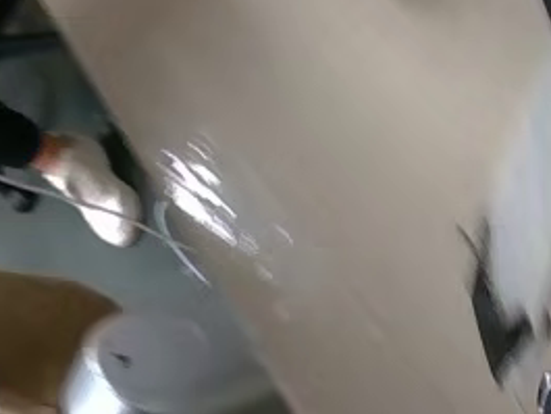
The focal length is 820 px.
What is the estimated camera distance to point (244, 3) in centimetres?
25.8

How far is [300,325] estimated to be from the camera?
217 millimetres

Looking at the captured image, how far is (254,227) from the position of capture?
230 mm

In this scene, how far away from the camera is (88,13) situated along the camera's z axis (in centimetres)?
30.7

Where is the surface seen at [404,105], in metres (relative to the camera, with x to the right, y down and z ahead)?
(0.032, -0.025, 0.211)

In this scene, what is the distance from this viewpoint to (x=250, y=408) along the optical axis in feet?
1.379

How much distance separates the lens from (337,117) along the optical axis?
223 millimetres

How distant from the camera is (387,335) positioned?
202 mm

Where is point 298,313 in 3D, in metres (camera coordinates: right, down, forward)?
(0.006, 0.029, 0.218)

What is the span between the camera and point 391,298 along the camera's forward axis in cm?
20.3

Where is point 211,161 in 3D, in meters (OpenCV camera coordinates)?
(-0.020, -0.013, 0.246)

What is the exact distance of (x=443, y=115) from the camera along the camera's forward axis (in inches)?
8.08
